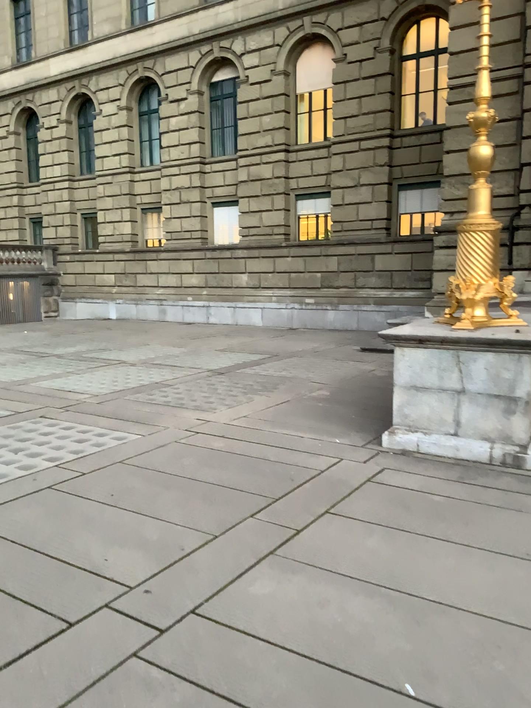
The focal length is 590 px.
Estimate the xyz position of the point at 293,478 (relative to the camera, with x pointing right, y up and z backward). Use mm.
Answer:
(235, -1078, -4785)

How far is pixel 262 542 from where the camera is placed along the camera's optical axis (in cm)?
368

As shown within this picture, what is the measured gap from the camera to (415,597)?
304 centimetres

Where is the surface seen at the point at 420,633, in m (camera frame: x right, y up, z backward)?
(0.73, -1.34, -2.74)

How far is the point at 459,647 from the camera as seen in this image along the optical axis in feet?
8.65

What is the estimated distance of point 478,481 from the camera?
468cm

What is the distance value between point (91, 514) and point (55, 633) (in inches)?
54.8

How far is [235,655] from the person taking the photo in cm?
258

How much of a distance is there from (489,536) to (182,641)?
6.84 feet

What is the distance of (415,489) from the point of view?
4516 millimetres

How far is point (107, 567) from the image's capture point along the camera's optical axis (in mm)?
3369

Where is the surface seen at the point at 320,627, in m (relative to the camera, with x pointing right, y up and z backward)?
(0.27, -1.33, -2.78)

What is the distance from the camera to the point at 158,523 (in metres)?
3.96

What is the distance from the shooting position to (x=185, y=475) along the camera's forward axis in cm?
486

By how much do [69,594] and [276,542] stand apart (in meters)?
1.26
